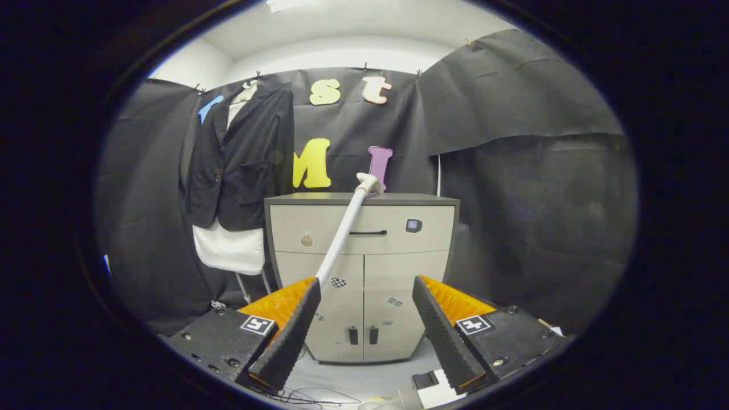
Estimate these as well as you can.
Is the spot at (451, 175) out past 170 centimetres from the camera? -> No
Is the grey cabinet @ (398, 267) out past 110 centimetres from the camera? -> No
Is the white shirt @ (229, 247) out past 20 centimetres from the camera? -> Yes
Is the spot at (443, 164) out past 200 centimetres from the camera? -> No
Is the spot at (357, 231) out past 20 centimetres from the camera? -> Yes
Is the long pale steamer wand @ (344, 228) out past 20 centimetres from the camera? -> Yes
